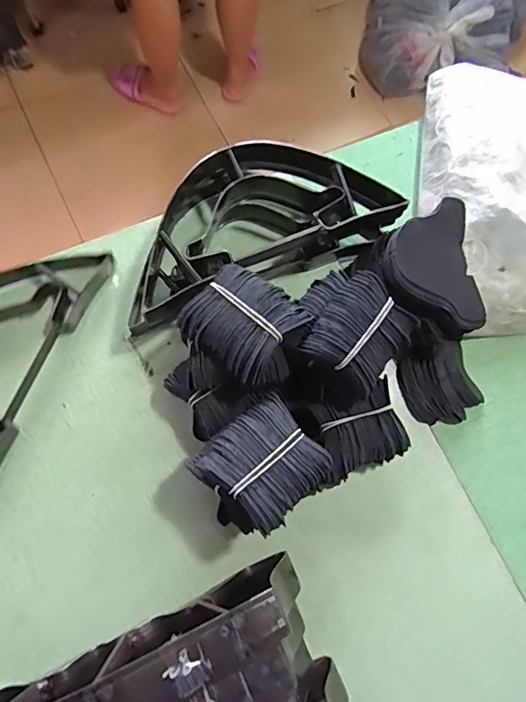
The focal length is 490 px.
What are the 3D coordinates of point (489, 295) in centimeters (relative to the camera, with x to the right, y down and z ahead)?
(24.4, -5.9, 53.0)

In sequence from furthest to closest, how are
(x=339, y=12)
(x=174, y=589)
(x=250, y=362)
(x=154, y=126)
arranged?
1. (x=339, y=12)
2. (x=154, y=126)
3. (x=174, y=589)
4. (x=250, y=362)

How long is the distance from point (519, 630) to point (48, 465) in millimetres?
477

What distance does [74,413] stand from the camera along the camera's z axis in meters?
0.49

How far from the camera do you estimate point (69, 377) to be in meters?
0.50

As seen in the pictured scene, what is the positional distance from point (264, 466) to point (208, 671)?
13.8cm

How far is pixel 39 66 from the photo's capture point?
1460 mm

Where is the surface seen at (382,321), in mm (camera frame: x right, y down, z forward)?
(100, -25, 413)

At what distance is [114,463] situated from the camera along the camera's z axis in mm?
479

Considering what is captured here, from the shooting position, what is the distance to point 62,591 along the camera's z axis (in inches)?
17.73

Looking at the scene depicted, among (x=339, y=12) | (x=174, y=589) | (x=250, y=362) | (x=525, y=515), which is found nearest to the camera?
(x=250, y=362)

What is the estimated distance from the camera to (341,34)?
1.57 metres

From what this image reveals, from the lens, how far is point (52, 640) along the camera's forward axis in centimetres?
43.8

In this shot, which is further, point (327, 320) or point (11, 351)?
point (11, 351)

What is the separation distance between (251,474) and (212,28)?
1.59 metres

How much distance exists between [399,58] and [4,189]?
3.946ft

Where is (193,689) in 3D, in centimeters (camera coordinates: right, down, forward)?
(-4.5, 21.9, 31.9)

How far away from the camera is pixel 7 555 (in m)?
0.45

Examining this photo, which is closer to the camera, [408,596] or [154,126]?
[408,596]

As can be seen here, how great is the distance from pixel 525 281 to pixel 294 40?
1.51 metres

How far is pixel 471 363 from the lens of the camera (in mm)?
551

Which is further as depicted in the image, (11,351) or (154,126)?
(154,126)
